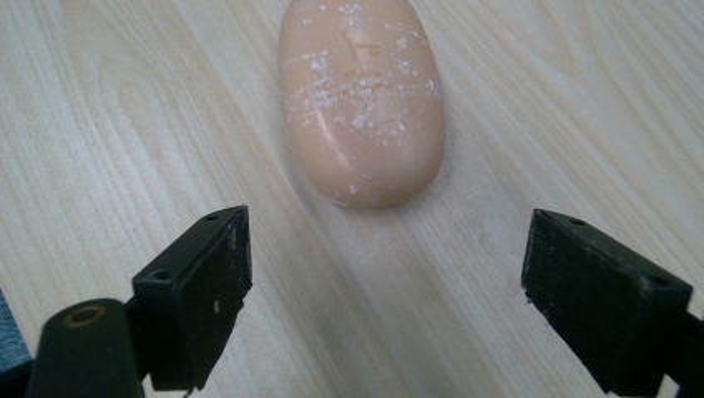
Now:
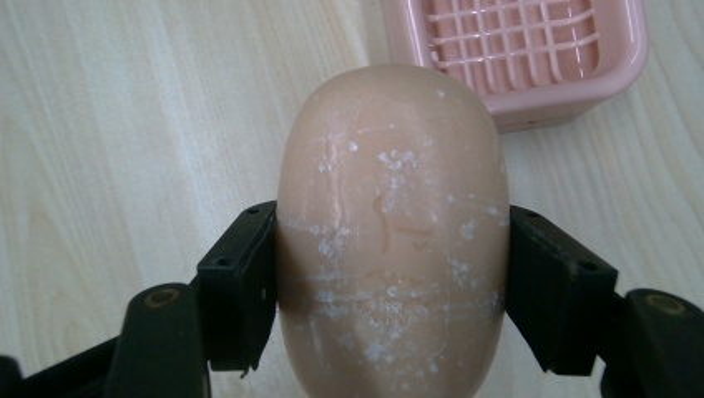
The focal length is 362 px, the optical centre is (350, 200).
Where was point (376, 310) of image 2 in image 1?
moved
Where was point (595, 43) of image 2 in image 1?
out of view
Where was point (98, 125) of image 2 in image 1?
out of view
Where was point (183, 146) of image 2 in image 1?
out of view
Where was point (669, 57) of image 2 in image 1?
out of view
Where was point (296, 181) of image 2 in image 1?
moved
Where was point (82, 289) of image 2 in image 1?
[129, 53]
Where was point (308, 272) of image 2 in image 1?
moved
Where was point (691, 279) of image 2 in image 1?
out of view
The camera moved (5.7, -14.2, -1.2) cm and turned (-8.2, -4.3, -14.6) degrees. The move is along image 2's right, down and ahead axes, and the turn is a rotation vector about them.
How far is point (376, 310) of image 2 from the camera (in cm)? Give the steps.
Same point in image 1: it moved, so can't triangulate
Depth ≈ 6.9 cm
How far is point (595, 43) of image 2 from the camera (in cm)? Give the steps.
Same point in image 1: out of view, so can't triangulate
Depth ≈ 13.7 cm
